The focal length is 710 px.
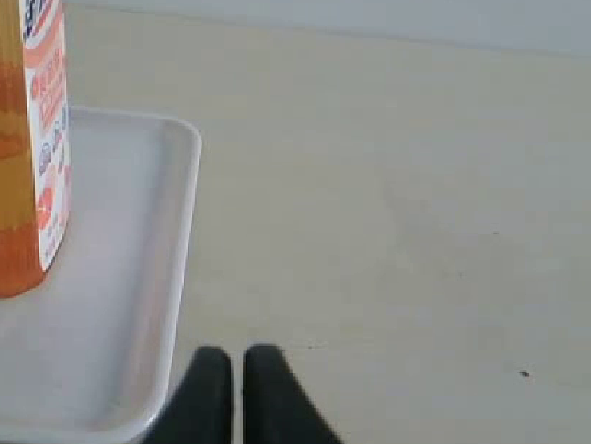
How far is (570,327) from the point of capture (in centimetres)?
39.7

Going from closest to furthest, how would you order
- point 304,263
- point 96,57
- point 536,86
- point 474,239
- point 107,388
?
point 107,388 → point 304,263 → point 474,239 → point 96,57 → point 536,86

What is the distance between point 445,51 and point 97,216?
1.300ft

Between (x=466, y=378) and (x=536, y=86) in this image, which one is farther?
(x=536, y=86)

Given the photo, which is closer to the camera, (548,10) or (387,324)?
(387,324)

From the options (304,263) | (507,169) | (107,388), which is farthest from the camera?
(507,169)

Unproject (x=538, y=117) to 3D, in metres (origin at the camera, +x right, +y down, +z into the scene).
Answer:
(0.194, -0.084, 0.589)

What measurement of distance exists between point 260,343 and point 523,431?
12.6 cm

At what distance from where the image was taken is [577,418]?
348 mm

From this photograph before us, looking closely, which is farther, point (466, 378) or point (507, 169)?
point (507, 169)

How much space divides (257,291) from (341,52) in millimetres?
327

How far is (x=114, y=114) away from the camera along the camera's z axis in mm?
492

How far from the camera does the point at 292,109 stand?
21.60 inches

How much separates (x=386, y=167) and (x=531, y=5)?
0.890 ft

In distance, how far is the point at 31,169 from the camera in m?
0.310

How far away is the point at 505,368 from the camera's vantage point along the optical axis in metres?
0.366

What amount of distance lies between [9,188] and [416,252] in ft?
0.768

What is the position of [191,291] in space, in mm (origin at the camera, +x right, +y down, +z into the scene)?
(-55, 37, 375)

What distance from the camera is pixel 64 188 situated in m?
0.373

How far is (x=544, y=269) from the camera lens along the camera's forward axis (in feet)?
1.421

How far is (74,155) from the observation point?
455 mm

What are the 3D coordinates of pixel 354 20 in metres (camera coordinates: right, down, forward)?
(0.055, -0.188, 0.668)

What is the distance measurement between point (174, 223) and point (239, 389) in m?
0.322
